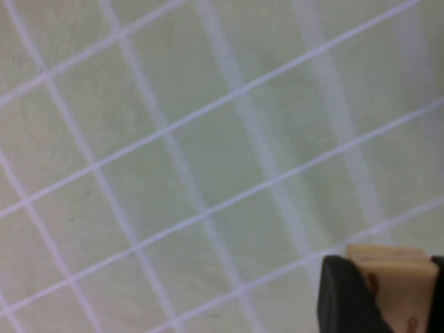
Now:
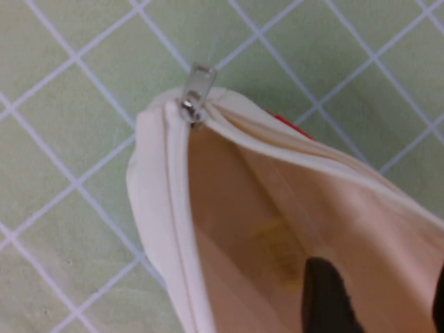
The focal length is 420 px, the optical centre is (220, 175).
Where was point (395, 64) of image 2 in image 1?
out of view
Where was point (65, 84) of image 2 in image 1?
out of view
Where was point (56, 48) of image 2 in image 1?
out of view
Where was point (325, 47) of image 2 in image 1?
out of view
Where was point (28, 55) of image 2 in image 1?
out of view
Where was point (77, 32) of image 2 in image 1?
out of view
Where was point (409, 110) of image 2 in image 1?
out of view
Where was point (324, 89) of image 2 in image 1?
out of view
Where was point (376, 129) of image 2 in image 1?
out of view
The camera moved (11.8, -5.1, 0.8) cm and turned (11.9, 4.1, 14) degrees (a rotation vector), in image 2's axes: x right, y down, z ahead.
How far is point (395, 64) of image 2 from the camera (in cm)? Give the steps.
In image 1: out of view, so can't triangulate
Estimated depth ≈ 23.2 cm
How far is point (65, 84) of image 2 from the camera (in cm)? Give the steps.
In image 1: out of view, so can't triangulate
Estimated depth ≈ 22.4 cm
